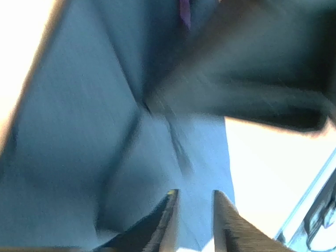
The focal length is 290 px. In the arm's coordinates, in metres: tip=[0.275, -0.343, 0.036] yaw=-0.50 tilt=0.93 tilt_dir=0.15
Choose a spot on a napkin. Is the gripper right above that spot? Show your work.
Napkin: at (76, 152)
Going straight down, the gripper lands at: (167, 185)
Offset right in the picture: about -0.049 m
Offset up in the picture: about 0.031 m
Picture right, in the arm's axes = (cos(yaw), sin(yaw)) = (cos(-0.50), sin(-0.50)) = (0.878, -0.479)
Picture up, in the arm's axes = (-sin(yaw), cos(yaw)) = (0.479, 0.878)
Move = offset right * picture right + offset up * picture up = -0.049 * (0.878, -0.479) + 0.031 * (0.479, 0.878) = (-0.028, 0.051) m
New position = tip + move = (0.275, -0.343) + (-0.028, 0.051) = (0.247, -0.292) m
Distance to move = sqrt((-0.028)^2 + 0.051^2) = 0.058 m
Lined up (within 0.02 m)? 0.058 >= 0.02, so no
